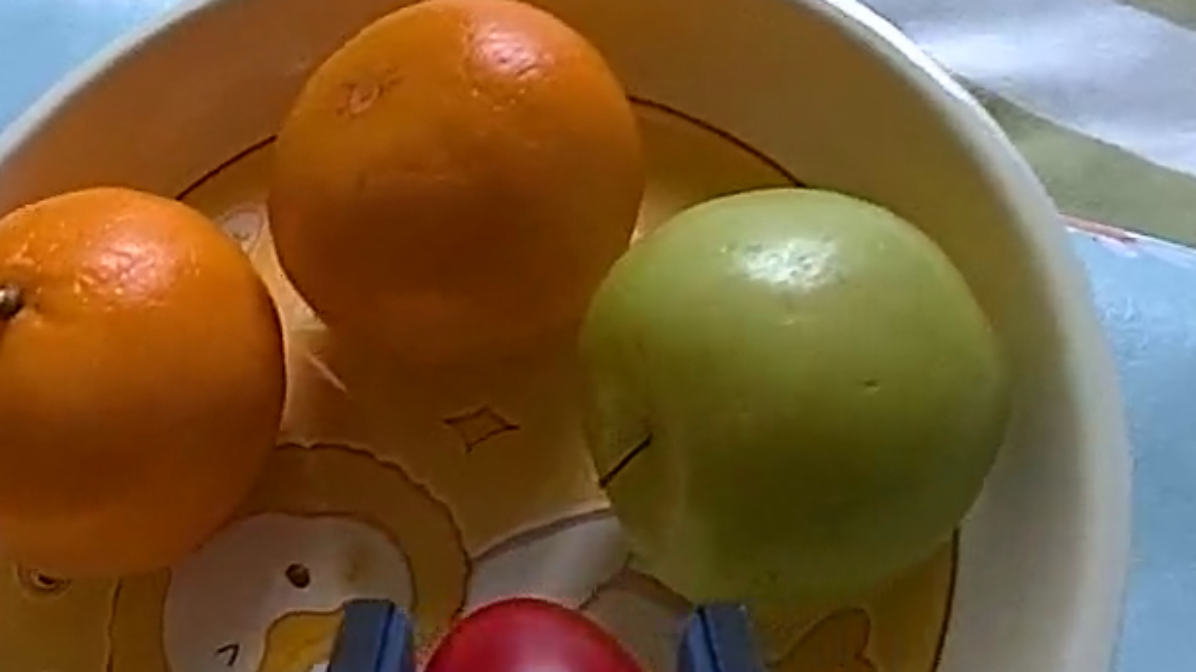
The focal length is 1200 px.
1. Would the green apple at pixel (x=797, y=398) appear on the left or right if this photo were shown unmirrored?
Right.
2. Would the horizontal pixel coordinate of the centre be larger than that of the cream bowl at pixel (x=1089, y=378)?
No.
